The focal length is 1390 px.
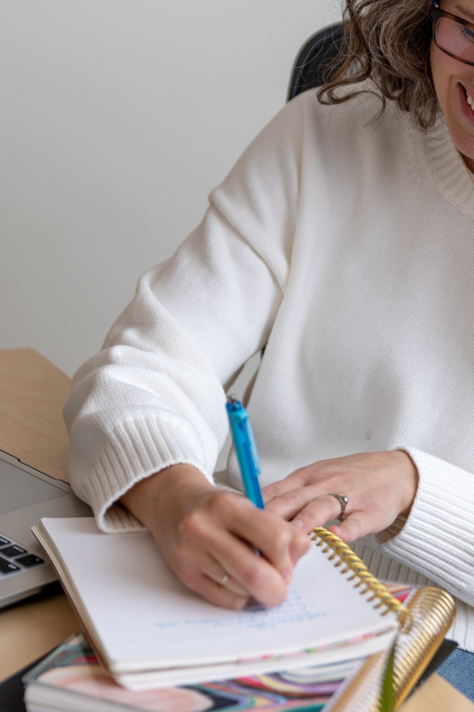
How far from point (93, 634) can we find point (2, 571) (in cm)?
16

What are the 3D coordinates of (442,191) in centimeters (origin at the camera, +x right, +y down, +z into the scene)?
(22, -17, 145)

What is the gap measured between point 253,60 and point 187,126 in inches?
6.4

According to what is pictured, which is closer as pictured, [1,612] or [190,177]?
[1,612]

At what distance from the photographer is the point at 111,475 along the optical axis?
1.17 meters

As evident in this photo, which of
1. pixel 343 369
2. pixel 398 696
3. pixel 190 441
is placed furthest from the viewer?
pixel 343 369

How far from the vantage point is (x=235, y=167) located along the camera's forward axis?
151 centimetres

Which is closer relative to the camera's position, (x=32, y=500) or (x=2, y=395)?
(x=32, y=500)

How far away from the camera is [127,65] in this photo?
7.48 ft

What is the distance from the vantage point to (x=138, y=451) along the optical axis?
1186 millimetres

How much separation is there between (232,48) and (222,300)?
1.03 m

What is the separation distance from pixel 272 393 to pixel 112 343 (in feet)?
0.62

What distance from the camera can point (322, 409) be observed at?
1.47 metres

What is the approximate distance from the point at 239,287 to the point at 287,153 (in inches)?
6.3

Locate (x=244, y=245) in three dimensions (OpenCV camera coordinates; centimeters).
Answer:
(1, -12, 146)

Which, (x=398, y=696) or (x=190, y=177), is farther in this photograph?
(x=190, y=177)

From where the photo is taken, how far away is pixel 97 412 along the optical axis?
1245 millimetres

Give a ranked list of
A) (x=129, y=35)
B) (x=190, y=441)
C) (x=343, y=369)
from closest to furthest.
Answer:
(x=190, y=441), (x=343, y=369), (x=129, y=35)

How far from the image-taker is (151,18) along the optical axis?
227 centimetres

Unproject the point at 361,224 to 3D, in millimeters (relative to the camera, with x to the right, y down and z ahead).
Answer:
(133, -140, 1467)

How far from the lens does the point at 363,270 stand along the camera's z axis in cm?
146

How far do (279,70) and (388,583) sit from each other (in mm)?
1509

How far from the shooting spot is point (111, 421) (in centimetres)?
122
